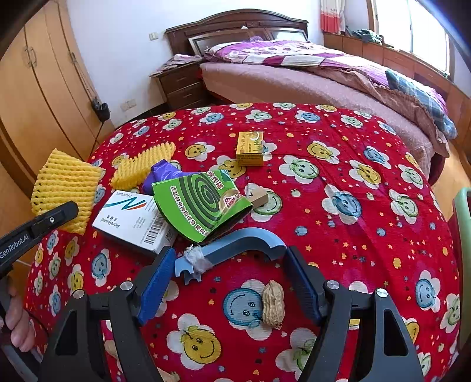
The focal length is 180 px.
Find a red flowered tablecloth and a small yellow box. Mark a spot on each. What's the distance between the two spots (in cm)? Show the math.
Red flowered tablecloth: at (353, 164), depth ~ 16.0 cm
Small yellow box: at (249, 148), depth ~ 17.6 cm
Gap across the image ~ 11.3 cm
Depth gap = 17.6 - 16.0 = 1.6 cm
Straight-line distance = sqrt(gap across the image**2 + depth gap**2) = sqrt(11.3**2 + 1.6**2) = 11.4 cm
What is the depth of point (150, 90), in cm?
157.9
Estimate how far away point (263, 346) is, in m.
0.083
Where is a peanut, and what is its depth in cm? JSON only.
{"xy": [273, 304], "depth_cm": 9.3}
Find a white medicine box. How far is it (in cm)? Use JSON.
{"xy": [133, 220], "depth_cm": 13.9}
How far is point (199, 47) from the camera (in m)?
1.383
